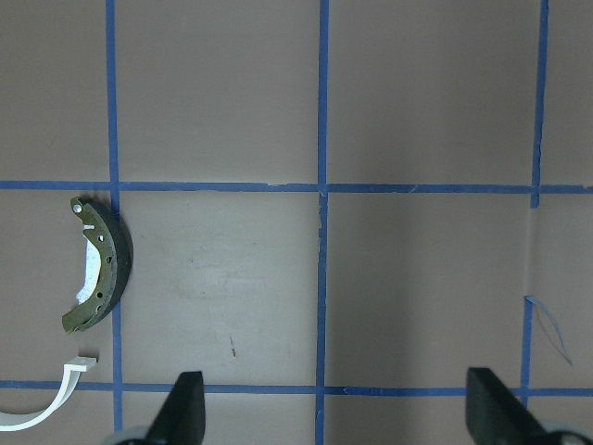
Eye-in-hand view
Along the viewing direction, how far away is the spot at <517, 202>? Roughly is fine.
Answer:
49 centimetres
From where this photo was taken, how far away is the spot at <101, 31>? Roughly is fine.
Answer:
48 centimetres
Estimate how far from the lens the spot at <208, 197> is. Roughly is fine.
Answer:
49 centimetres
34 centimetres — is the spot at <408, 105> closer than that to the camera? Return a boolean.
Answer:
false
What's the depth to the spot at <529, 171>? Roughly is fine.
Answer:
49 centimetres
Find the depth of the spot at <270, 324>. Roughly is fine.
Answer:
50 centimetres
